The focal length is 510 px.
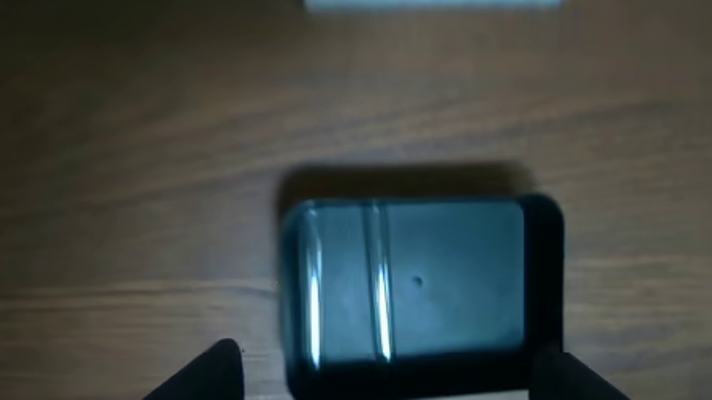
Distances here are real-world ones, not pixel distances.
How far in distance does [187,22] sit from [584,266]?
0.33 m

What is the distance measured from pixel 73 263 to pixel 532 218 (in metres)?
0.31

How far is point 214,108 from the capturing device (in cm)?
34.2

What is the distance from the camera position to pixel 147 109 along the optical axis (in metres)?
0.34

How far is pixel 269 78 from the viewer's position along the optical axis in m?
0.34

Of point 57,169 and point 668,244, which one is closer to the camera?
point 57,169

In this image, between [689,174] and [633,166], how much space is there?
0.159 feet

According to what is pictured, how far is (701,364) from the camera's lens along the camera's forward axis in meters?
0.40

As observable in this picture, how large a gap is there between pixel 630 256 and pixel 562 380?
35.2cm

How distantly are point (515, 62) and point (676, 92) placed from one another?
0.13 metres

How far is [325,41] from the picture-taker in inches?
13.65

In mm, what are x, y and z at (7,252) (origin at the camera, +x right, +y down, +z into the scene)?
(-220, 33, 335)

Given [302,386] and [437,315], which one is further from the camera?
[437,315]

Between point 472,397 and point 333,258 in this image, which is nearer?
point 333,258

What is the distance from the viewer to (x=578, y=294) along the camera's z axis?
1.244 ft

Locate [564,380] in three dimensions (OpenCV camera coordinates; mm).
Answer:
(33, 28, 79)

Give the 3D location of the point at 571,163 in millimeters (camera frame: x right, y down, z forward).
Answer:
(161, -27, 372)

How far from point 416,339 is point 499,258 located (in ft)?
0.27

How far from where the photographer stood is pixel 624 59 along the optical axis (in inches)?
14.59

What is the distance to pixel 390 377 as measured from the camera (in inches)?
14.23

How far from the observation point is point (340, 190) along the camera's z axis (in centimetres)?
35.4
